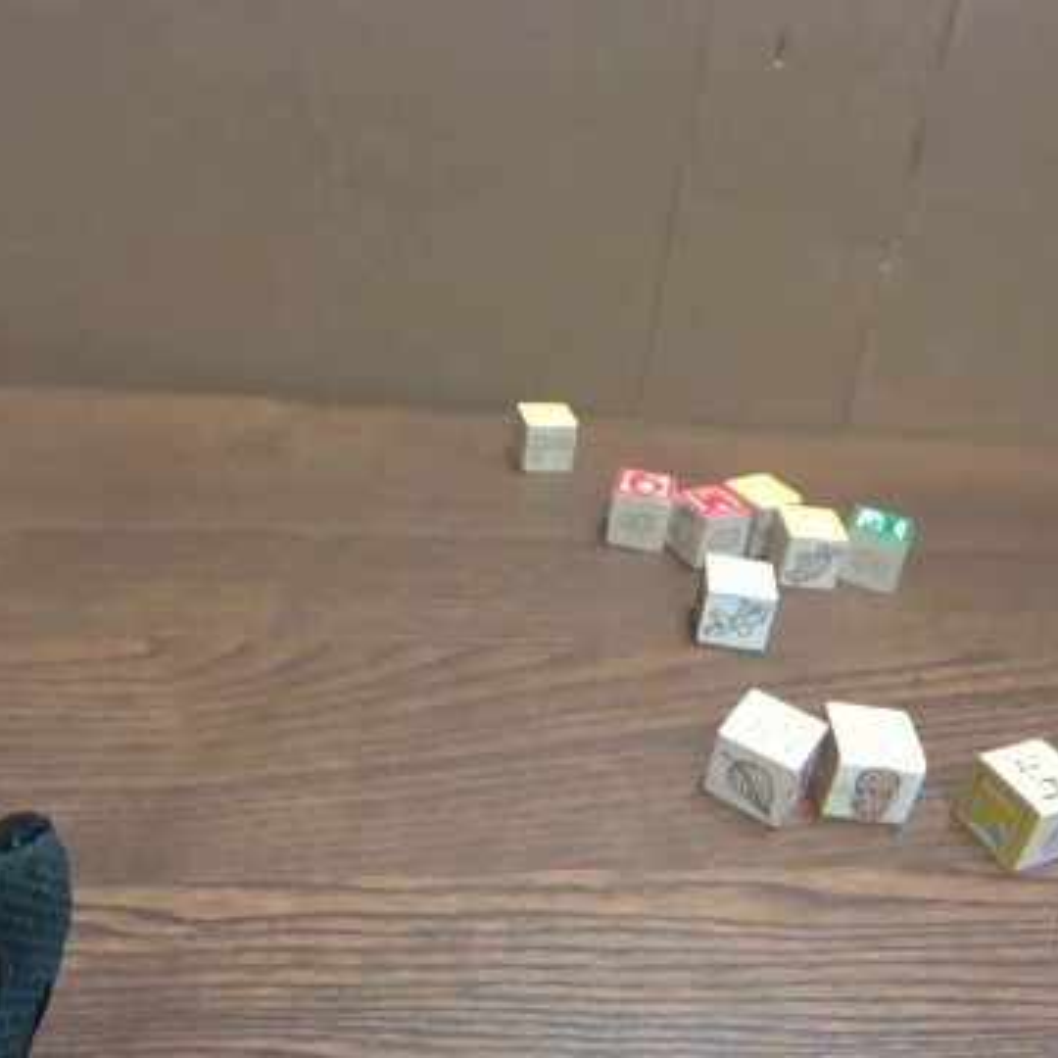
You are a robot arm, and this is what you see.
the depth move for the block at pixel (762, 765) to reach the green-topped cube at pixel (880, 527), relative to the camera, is farther
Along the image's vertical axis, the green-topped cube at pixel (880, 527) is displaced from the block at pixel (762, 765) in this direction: up.
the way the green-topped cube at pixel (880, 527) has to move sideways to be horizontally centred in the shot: left.
